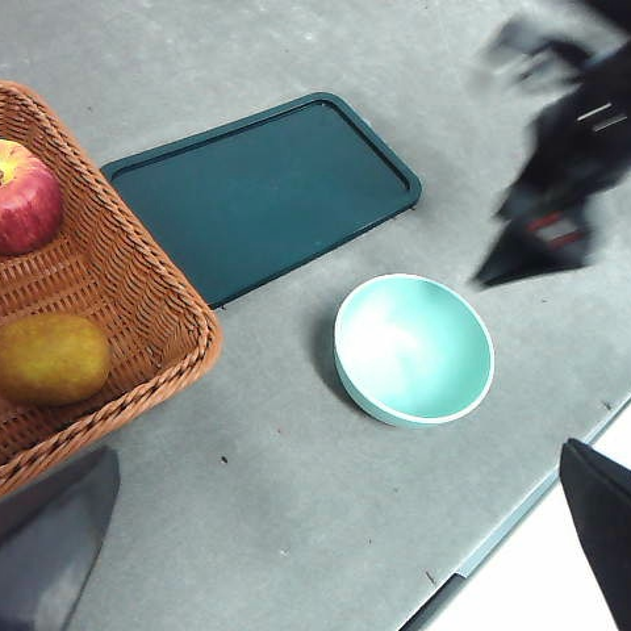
<question>If the camera swivels sideways, in which direction, left or right, does the apple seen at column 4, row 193 get centred before it is lost? Answer in JSON.</question>
<answer>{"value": "left"}</answer>
<question>Suppose you trimmed away the right half of the picture. Would most of the apple remain? Answer in JSON.</question>
<answer>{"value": "yes"}</answer>
